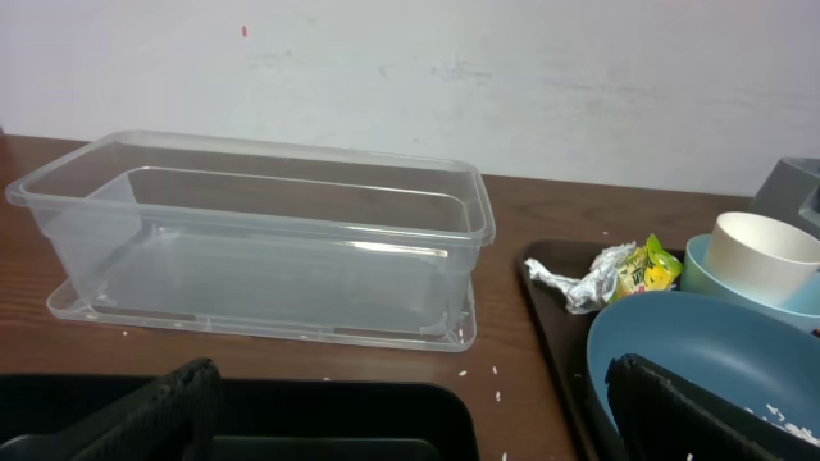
forward distance from fingertips along the tool axis to the bowl @ [798, 313] (inches): 7
required lateral move for the bowl @ [798, 313]: right
